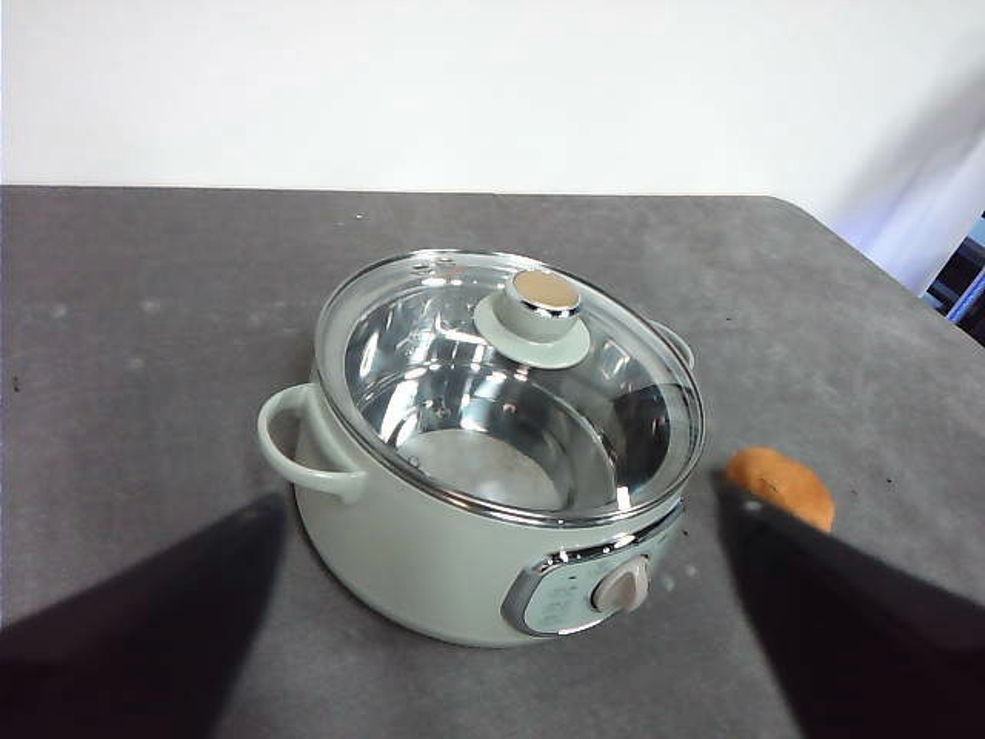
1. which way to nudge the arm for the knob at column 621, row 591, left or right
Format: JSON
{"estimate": "right"}
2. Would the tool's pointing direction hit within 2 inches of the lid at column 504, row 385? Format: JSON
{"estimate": false}
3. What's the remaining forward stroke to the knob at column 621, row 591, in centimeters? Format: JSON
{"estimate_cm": 19.5}
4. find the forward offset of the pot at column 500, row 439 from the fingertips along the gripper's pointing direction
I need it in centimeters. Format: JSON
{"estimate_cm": 38.4}
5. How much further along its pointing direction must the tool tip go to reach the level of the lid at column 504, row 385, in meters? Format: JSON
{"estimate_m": 0.375}
